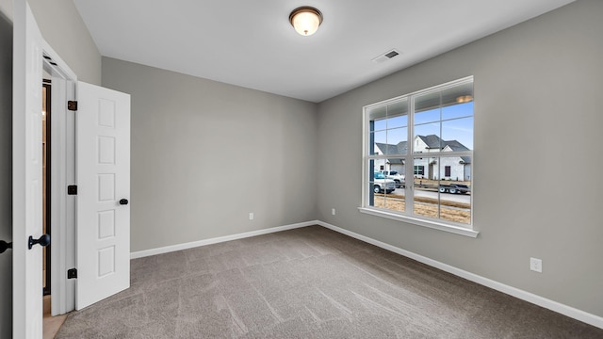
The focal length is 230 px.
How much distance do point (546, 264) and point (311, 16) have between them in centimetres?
319

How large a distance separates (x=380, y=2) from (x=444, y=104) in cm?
165

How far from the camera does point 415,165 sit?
10.9 feet

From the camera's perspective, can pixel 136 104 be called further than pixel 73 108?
Yes

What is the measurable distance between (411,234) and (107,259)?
11.9 ft

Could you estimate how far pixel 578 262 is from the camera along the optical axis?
1952mm

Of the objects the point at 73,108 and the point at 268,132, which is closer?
the point at 73,108

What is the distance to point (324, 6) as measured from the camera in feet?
6.64

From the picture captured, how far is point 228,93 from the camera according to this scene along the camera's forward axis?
3.93m

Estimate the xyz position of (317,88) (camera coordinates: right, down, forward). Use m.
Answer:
(0.29, -1.50, 4.14)

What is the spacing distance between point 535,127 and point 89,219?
4345mm

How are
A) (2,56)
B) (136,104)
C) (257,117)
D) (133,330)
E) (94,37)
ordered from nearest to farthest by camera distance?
(2,56)
(133,330)
(94,37)
(136,104)
(257,117)

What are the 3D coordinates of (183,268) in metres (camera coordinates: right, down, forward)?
(-1.50, 1.26, 2.86)

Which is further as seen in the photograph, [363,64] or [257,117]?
[257,117]

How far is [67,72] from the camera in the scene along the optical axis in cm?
193

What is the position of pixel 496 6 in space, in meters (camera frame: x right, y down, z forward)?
(1.74, -1.46, 2.02)

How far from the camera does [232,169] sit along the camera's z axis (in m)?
4.02

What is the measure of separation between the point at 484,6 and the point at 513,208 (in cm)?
196

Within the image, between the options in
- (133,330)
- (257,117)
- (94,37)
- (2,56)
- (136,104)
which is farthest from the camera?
(257,117)

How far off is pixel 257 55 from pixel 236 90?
4.06 ft

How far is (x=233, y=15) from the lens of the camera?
2.17 meters

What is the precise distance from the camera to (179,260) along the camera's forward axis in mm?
3109

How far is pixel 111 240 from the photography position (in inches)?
89.3
